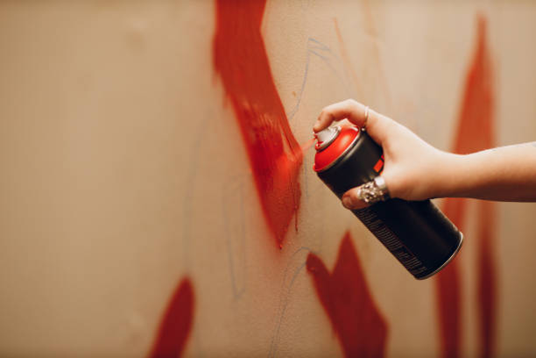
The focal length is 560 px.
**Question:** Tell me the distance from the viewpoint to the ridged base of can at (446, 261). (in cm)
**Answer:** 61.4 cm

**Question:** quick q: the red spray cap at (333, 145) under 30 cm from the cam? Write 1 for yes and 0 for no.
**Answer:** 0

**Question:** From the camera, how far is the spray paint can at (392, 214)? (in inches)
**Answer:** 23.2 in

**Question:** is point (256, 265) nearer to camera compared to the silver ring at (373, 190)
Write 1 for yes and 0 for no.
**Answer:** 0

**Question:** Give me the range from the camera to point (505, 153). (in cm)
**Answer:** 61.3 cm

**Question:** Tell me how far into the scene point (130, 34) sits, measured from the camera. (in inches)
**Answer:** 20.5 in

